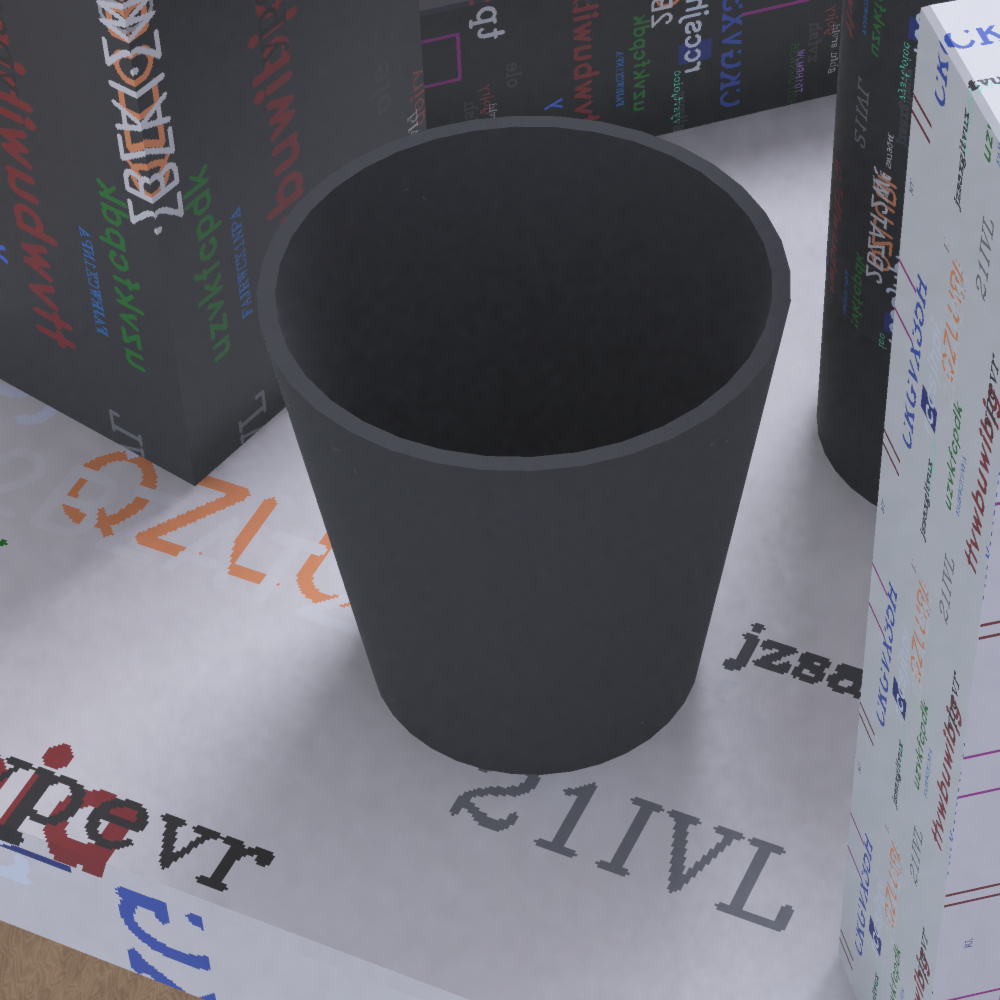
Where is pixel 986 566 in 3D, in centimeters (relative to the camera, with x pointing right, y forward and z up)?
(6.1, 36.6, -0.8)

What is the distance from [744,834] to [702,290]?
94 millimetres

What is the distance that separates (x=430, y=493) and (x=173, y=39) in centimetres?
10.2

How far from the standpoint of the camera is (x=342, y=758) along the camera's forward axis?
0.52 meters

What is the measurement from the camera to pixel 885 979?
1.501 ft

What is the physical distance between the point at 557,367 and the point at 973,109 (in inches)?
7.82

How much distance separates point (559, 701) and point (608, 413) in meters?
0.06

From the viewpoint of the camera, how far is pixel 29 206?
0.54m

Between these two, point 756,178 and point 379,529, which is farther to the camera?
point 756,178

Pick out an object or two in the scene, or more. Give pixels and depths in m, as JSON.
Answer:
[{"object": "cup", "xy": [528, 353], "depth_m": 0.529}]

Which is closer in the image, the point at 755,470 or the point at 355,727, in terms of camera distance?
the point at 355,727

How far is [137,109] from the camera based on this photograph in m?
0.50

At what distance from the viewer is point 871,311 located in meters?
0.53

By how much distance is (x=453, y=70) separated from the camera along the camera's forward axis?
607 millimetres

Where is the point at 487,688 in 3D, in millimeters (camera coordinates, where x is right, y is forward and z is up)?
(-2, 494, -32)

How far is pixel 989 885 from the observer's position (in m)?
0.41

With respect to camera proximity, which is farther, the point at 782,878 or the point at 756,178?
the point at 756,178

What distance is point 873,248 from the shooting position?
518mm
